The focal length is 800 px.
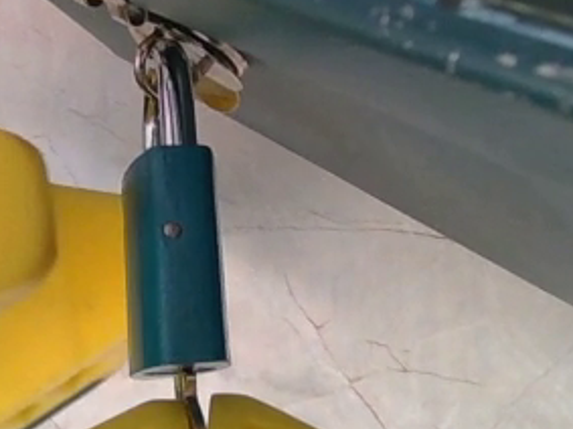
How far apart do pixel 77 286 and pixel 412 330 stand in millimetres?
79

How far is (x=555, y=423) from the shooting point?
0.15 m

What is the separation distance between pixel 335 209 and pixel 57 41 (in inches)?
5.83

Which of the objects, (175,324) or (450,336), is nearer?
(175,324)

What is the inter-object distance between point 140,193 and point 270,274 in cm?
11.4

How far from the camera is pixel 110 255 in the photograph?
0.12 meters

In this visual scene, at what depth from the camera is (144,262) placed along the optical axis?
0.09 metres

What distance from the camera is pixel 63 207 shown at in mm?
123

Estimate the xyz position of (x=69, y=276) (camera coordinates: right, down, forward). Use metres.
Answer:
(-0.034, 0.010, 0.122)

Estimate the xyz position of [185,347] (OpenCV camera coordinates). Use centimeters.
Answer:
(-1.1, 1.4, 8.4)

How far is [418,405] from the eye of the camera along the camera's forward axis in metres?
0.17

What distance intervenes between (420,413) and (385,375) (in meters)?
0.01

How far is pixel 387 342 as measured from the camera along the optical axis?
6.98 inches

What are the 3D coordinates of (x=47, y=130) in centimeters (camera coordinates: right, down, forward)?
(-8.7, -3.1, 28.2)

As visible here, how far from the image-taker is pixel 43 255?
0.08 metres

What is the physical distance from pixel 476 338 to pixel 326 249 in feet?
0.14

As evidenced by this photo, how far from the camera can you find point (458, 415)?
0.17m

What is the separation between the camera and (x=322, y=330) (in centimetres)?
18.9

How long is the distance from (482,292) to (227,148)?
83 mm
